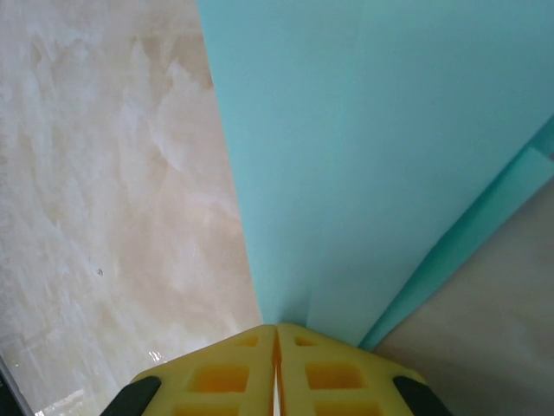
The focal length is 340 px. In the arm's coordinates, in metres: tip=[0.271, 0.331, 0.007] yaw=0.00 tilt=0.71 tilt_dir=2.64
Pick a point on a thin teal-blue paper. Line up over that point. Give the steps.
Thin teal-blue paper: at (372, 114)
Spot straight below the gripper: (280, 339)
Offset right in the image: about 0.025 m
Offset up in the image: about 0.058 m
Image right, in the arm's axes = (cos(yaw), sin(yaw)) = (cos(0.00), sin(0.00)) = (1.000, 0.000)
Image up, in the arm's axes = (-sin(yaw), cos(yaw)) = (0.000, 1.000)
Move = offset right * image right + offset up * image up = 0.025 * (1.000, 0.000) + 0.058 * (0.000, 1.000) = (0.025, 0.058) m
Goal = tip + move = (0.271, 0.331) + (0.025, 0.058) = (0.296, 0.389) m
Length of the move = sqrt(0.025^2 + 0.058^2) = 0.063 m
Lined up before the move (within 0.02 m)? 0.063 >= 0.02, so no
